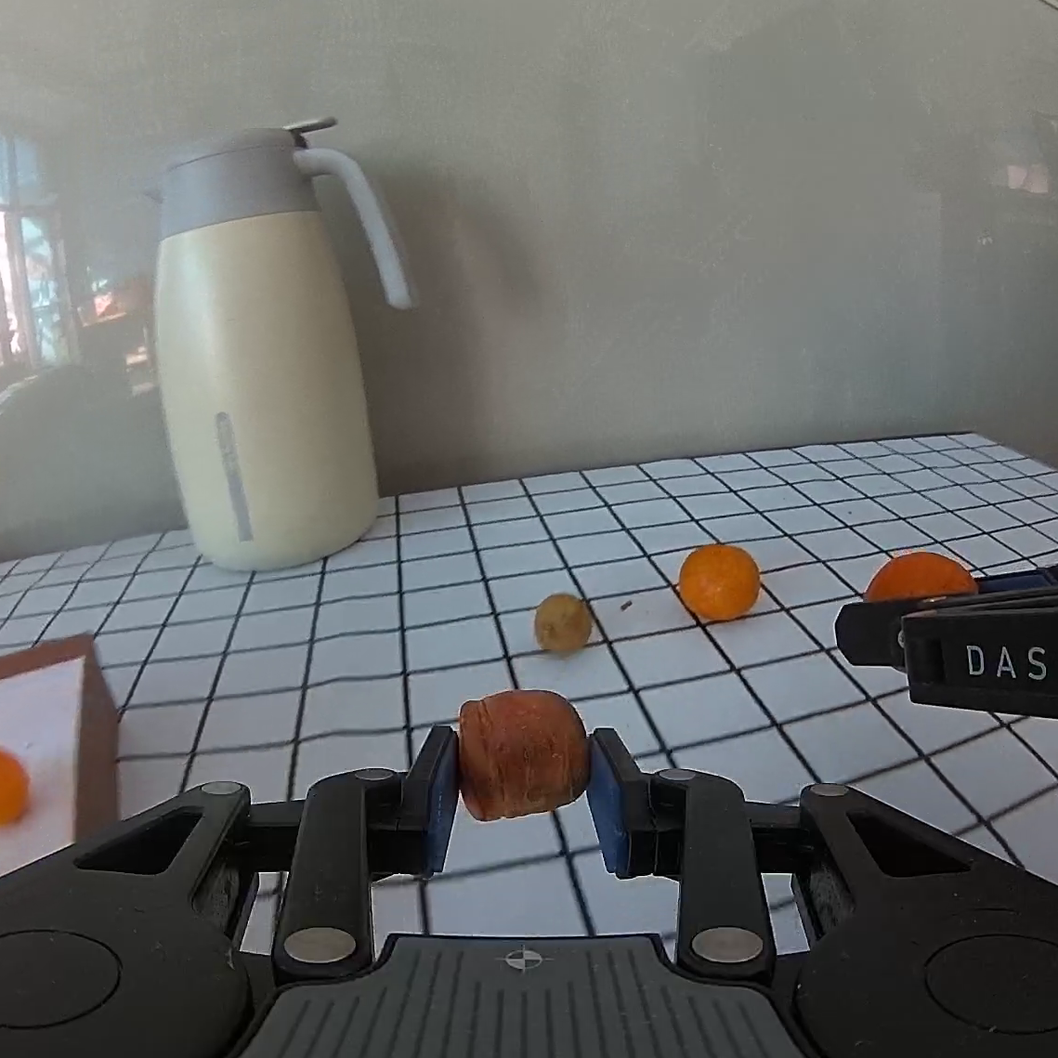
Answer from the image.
**Question:** Ranking the orange and the box by distance from the camera, which comes out farther?
**Answer:** orange

**Question:** Which is at less depth: the brownish-red fruit at <521, 754> or the bench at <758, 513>?
**Answer:** brownish-red fruit

**Question:** The tan fruit at <563, 621> — depth in mm? Digits only.
**Answer:** 303

**Question:** What depth does the camera see the table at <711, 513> at in mm? Digits only.
**Answer:** 447

